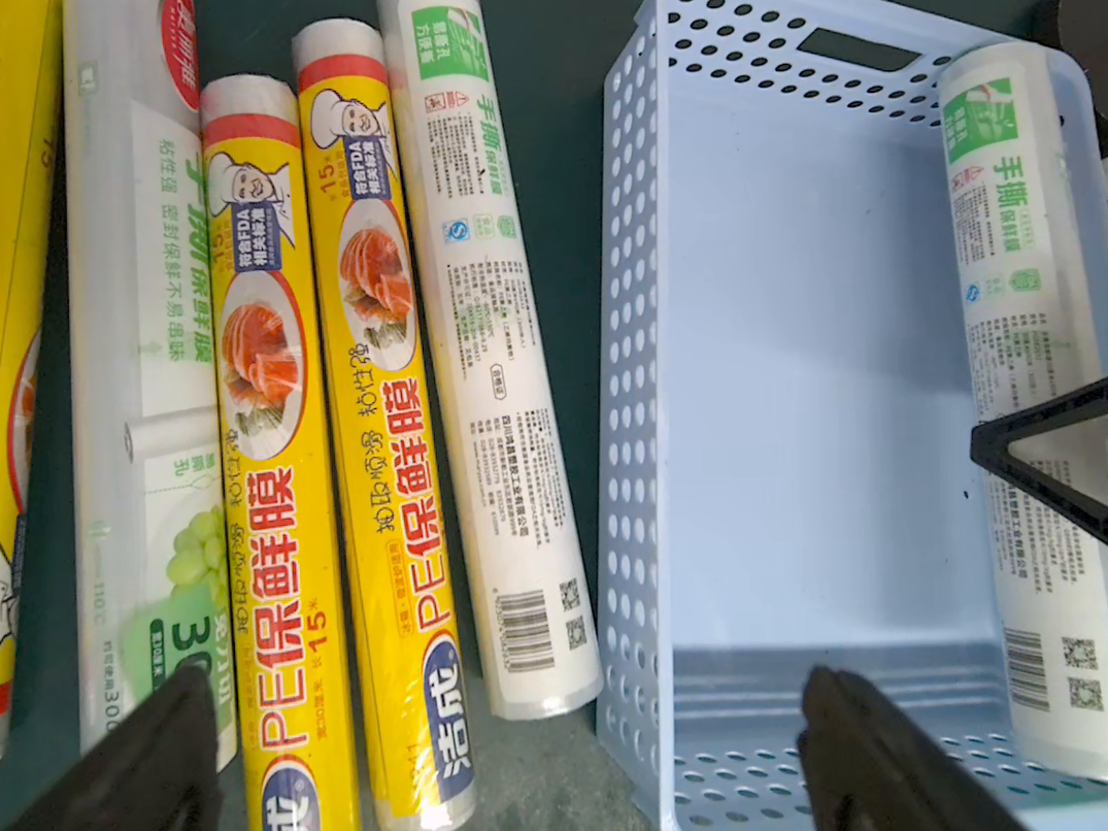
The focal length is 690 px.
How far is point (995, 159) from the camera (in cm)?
33.6
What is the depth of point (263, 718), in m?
0.239
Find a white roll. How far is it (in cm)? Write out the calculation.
Location: (479, 305)
Edge pixels: (430, 348), (539, 328)
Size in the image = sqrt((539 - 430)**2 + (348 - 328)**2) = 111 px
True size ~ 4.6 cm
Depth = focal length * true size / size in the image = 690 * 4.6 / 111 = 28.6 cm
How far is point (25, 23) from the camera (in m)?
0.266
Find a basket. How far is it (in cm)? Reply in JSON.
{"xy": [795, 537], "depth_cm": 34.6}
